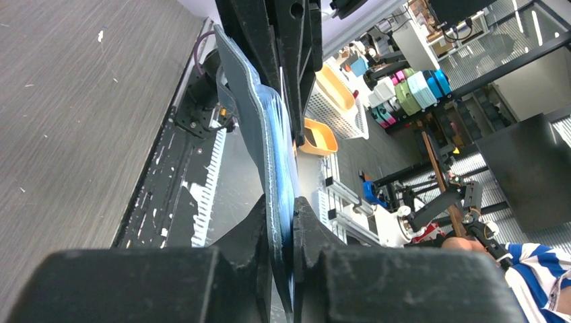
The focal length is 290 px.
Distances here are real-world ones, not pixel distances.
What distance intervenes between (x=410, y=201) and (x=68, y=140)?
4012 millimetres

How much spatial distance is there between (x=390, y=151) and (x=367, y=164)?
1.284 m

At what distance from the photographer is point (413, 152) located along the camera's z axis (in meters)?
5.981

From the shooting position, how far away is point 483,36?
4.399m

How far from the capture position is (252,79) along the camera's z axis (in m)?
0.137

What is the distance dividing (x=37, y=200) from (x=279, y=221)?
38.0 cm

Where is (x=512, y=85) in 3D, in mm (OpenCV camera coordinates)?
(3302, -1131, 4186)

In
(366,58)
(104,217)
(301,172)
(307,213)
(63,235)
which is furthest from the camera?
(366,58)

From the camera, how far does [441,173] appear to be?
2843 mm

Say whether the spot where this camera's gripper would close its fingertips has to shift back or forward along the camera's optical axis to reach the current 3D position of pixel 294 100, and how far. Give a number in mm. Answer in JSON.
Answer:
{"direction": "forward", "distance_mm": 29}

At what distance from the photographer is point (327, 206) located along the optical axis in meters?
0.847

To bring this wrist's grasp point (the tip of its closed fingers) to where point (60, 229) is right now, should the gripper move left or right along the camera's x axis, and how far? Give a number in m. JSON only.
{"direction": "left", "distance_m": 0.268}

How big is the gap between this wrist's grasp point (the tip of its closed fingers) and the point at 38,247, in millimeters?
337

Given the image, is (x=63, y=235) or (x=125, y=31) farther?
(x=125, y=31)

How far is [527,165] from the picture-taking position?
11.009 ft

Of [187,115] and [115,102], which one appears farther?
[187,115]

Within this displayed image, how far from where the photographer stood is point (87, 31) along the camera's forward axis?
489mm

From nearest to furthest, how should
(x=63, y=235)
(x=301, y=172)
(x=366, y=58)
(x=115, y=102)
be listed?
(x=63, y=235) < (x=115, y=102) < (x=301, y=172) < (x=366, y=58)

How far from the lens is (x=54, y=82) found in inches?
16.29

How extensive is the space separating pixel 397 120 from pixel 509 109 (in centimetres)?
152.8

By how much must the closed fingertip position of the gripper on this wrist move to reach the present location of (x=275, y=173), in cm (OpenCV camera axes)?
(-0.2, -1.4, -3.5)

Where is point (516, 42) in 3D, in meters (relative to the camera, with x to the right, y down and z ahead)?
(3.308, -1.725, 4.108)

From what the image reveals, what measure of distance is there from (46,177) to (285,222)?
392 millimetres

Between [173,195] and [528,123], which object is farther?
[528,123]

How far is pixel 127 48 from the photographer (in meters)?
0.541

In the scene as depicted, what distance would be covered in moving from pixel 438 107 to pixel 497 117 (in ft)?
2.666

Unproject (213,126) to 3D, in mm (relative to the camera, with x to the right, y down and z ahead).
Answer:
(-155, -79, 625)
